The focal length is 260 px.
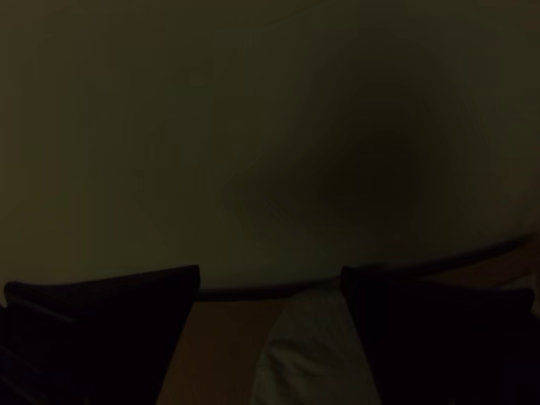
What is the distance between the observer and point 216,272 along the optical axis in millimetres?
320

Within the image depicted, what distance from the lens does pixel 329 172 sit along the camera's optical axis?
23.6 centimetres

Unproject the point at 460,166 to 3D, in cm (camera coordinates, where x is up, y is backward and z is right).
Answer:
(4.5, -25.0, 23.1)

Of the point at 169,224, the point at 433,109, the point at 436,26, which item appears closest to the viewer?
the point at 436,26

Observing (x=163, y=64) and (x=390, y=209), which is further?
(x=390, y=209)

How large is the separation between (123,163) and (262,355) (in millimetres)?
260

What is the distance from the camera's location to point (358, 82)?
0.177m

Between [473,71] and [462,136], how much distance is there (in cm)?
7.7

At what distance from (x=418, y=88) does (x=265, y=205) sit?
18.2cm

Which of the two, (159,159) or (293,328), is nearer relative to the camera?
(159,159)

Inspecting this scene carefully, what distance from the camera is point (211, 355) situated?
269mm

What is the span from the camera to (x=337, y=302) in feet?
1.096

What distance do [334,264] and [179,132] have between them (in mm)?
261

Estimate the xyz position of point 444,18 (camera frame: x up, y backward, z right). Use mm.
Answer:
(155, -137, 146)

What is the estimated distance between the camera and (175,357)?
0.260 m

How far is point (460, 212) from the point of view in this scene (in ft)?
1.031

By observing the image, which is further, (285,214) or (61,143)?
(285,214)

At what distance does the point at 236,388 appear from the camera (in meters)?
0.240

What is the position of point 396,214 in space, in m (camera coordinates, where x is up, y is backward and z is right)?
(-0.015, -0.293, 0.155)

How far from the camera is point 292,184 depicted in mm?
240

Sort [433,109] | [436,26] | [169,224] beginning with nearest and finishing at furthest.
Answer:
[436,26] → [433,109] → [169,224]

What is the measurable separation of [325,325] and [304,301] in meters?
0.044

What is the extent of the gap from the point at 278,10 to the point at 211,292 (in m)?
0.337
